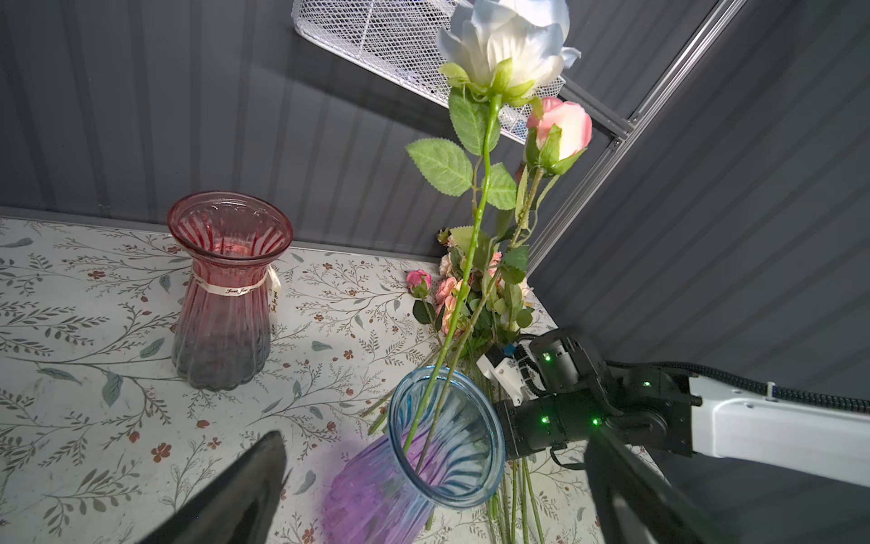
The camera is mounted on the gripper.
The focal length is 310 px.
* **hand lateral shift for the pink rose at (563, 114) (centimeters; use signs: + is left):** -11.0
* **left or right from the gripper to the red vase at (231, 229):** left
* **the stem at (494, 125) lateral position vs fingertips (centimeters; use signs: + is left):** -4.7
* **jaw tips to the stem at (494, 125) forward along the gripper's pointing direction (centimeters):** 18.9
* **the pink rose at (563, 114) vertical offset from gripper line, tool frame (centimeters; positive means up):** +8.4
